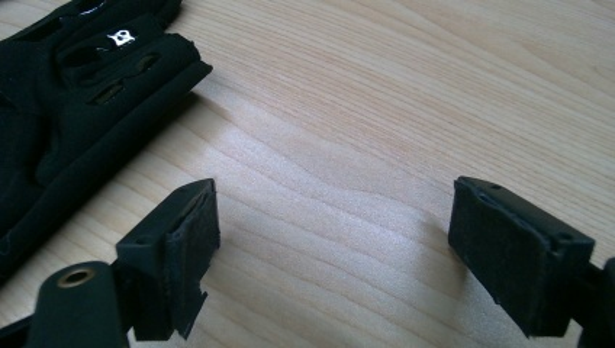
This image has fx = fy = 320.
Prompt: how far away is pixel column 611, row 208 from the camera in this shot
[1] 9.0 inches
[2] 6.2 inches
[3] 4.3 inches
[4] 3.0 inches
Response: 3

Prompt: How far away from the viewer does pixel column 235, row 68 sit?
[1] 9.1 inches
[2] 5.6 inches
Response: 2

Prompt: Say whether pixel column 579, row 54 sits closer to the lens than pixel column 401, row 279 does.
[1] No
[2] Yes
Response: 1

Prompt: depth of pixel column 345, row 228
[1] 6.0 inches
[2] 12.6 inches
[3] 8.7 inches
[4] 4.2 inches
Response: 4

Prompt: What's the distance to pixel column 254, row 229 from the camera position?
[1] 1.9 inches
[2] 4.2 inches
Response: 2

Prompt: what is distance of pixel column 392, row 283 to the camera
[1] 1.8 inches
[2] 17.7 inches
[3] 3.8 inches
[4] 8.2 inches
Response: 3

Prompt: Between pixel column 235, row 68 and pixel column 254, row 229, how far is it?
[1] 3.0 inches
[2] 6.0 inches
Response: 1

